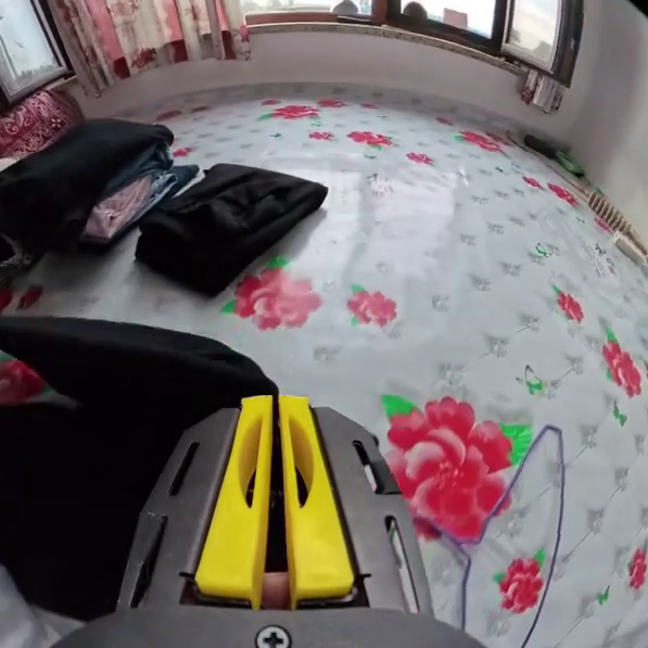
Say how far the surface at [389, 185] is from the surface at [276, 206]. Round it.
35 cm

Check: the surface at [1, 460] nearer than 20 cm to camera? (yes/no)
No

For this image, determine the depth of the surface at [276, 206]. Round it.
54 cm

